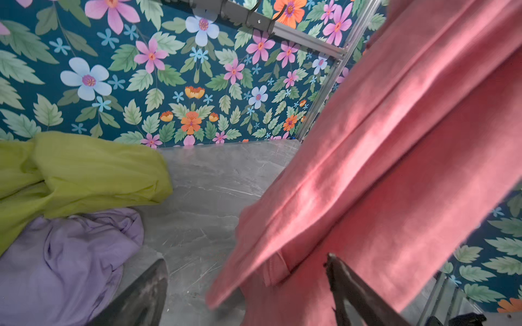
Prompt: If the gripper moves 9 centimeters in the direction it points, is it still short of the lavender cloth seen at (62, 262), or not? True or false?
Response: true

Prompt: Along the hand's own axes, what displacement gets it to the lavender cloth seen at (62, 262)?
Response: 28.2 centimeters left, 15.8 centimeters down, 12.6 centimeters forward

